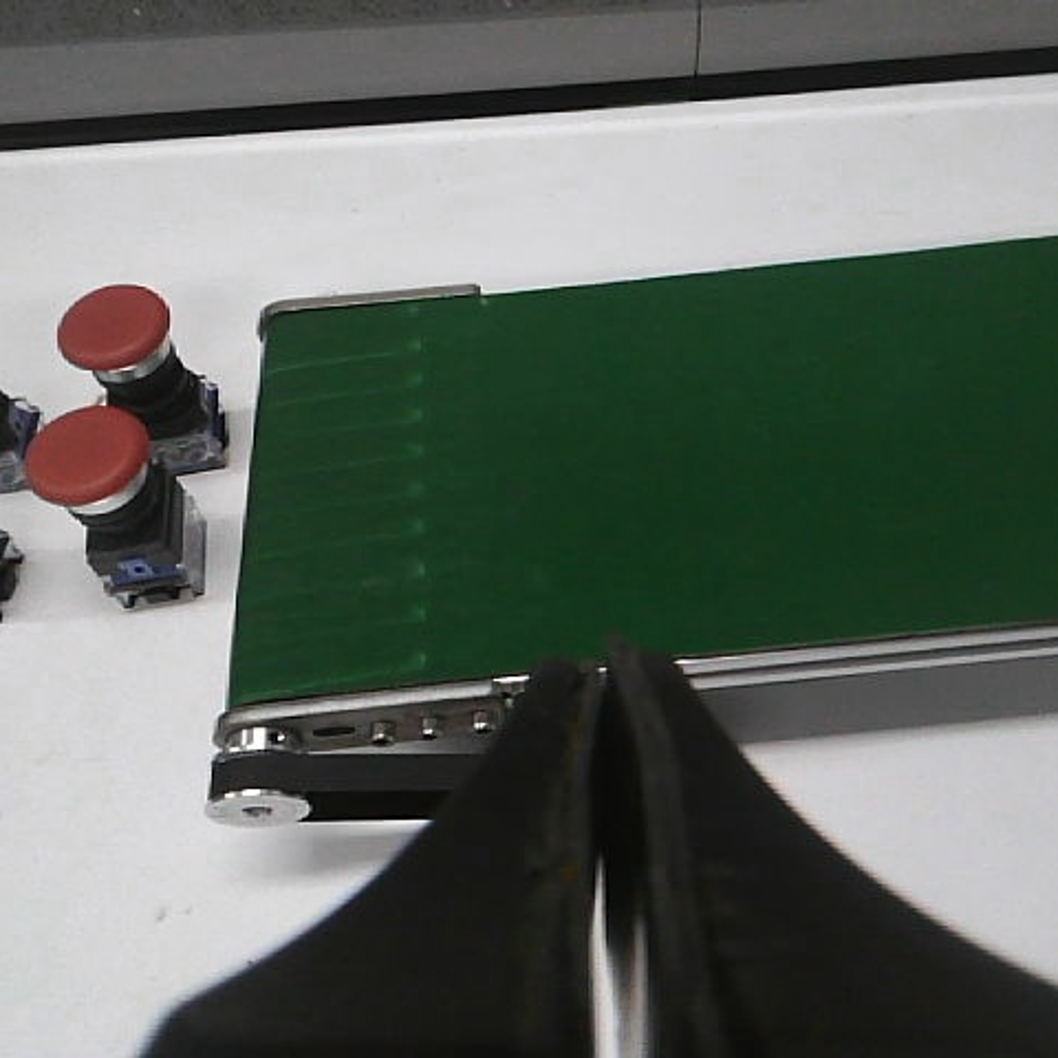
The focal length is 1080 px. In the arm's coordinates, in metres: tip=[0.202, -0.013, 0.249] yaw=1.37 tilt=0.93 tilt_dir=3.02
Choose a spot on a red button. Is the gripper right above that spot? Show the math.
Red button: at (113, 329)
Spot straight below the gripper: (645, 1047)
Offset right in the image ≈ -0.180 m
Offset up in the image ≈ 0.211 m
Image right, in the arm's axes = (cos(yaw), sin(yaw)) = (cos(1.37), sin(1.37)) = (0.199, 0.980)
Image up, in the arm's axes = (-sin(yaw), cos(yaw)) = (-0.980, 0.199)
Move = offset right × image right + offset up × image up = -0.180 × (0.199, 0.980) + 0.211 × (-0.980, 0.199) = (-0.243, -0.134) m
Target = tip + move = (0.202, -0.013) + (-0.243, -0.134) = (-0.041, -0.147) m
Distance to move = √((-0.243)² + (-0.134)²) = 0.277 m
Lined up (within 0.02 m)? 0.277 ≥ 0.02, so no
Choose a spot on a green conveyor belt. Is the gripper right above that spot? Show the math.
Green conveyor belt: at (1039, 430)
Spot straight below the gripper: (645, 1047)
Offset right in the image ≈ 0.129 m
Offset up in the image ≈ 0.170 m
Image right, in the arm's axes = (cos(yaw), sin(yaw)) = (cos(1.37), sin(1.37)) = (0.199, 0.980)
Image up, in the arm's axes = (-sin(yaw), cos(yaw)) = (-0.980, 0.199)
Move = offset right × image right + offset up × image up = 0.129 × (0.199, 0.980) + 0.170 × (-0.980, 0.199) = (-0.141, 0.160) m
Target = tip + move = (0.202, -0.013) + (-0.141, 0.160) = (0.061, 0.147) m
Distance to move = √((-0.141)² + 0.160²) = 0.213 m
Lined up (within 0.02 m)? 0.213 ≥ 0.02, so no
